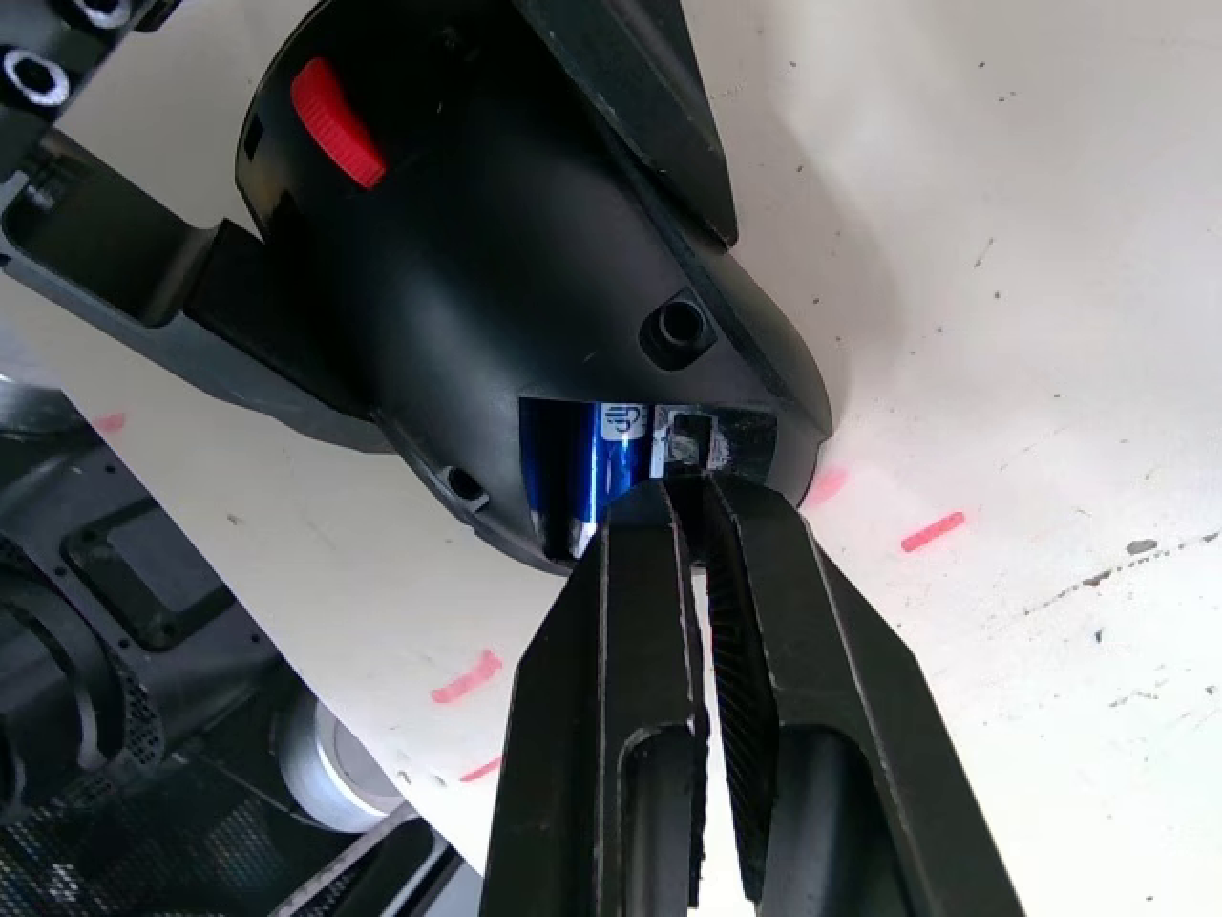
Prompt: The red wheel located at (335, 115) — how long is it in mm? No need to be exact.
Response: A ruler laid along the red wheel located at (335, 115) would read about 19 millimeters.

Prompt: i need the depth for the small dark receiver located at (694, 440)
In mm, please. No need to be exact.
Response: The estimated depth of the small dark receiver located at (694, 440) from the camera is 114 millimeters.

